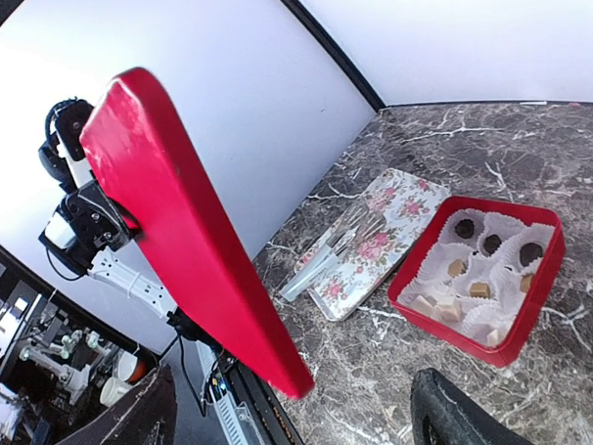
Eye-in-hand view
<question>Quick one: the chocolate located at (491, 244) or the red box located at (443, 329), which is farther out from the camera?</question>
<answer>the chocolate</answer>
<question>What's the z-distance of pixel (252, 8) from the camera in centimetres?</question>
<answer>77.4 cm</answer>
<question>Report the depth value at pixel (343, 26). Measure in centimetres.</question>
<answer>77.7 cm</answer>
